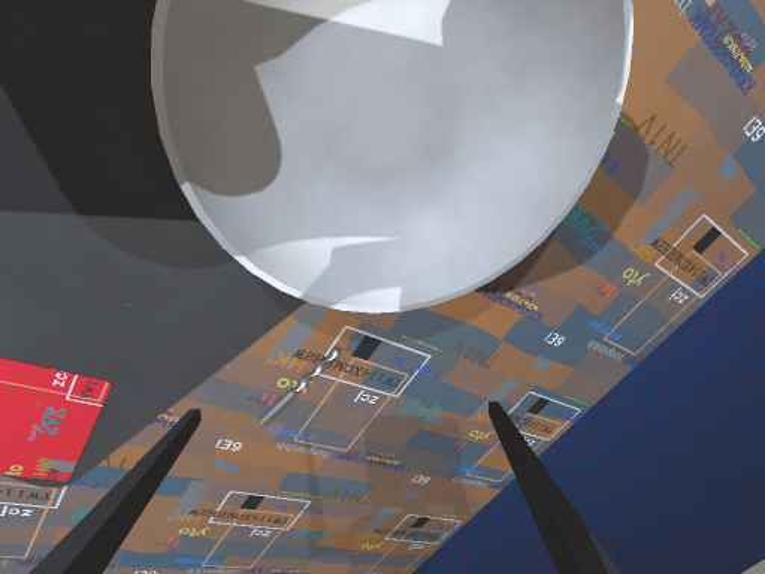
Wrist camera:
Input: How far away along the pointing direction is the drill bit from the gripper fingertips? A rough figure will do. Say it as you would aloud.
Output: thirteen centimetres
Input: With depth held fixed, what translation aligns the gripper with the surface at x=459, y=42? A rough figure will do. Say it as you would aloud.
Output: right four centimetres, then up eleven centimetres
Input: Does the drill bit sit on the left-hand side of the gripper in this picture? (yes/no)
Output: yes
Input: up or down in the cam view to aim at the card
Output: down
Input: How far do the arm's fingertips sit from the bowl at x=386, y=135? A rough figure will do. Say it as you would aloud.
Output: twelve centimetres
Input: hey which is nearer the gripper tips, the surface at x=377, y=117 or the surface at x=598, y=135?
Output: the surface at x=377, y=117
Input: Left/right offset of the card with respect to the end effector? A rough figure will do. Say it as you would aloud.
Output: left sixteen centimetres
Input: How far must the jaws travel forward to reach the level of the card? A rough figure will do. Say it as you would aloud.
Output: ten centimetres
